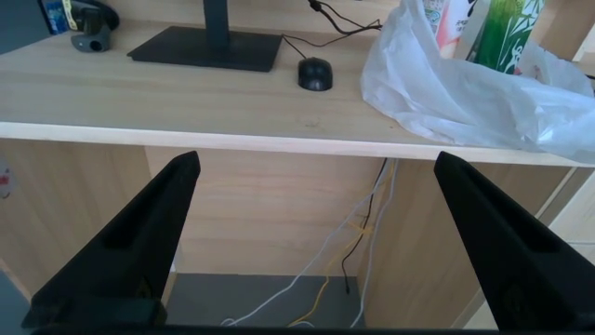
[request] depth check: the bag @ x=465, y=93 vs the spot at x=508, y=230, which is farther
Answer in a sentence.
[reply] Given the bag @ x=465, y=93 and the spot at x=508, y=230, the farther one from the lens is the bag @ x=465, y=93.
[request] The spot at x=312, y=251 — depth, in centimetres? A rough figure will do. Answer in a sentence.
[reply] Relative to the camera, the spot at x=312, y=251 sits at a depth of 116 centimetres.
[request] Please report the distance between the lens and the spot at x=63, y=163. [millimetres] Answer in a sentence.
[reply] In this image, the depth of the spot at x=63, y=163 is roughly 562 millimetres.
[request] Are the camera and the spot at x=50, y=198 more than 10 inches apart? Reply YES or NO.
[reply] YES
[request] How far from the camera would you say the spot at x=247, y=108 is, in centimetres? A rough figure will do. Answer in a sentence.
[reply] Relative to the camera, the spot at x=247, y=108 sits at a depth of 37 centimetres.
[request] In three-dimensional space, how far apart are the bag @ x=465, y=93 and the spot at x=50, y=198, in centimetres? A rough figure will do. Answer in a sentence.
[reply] Going straight from the bag @ x=465, y=93 to the spot at x=50, y=198 covers 68 centimetres.
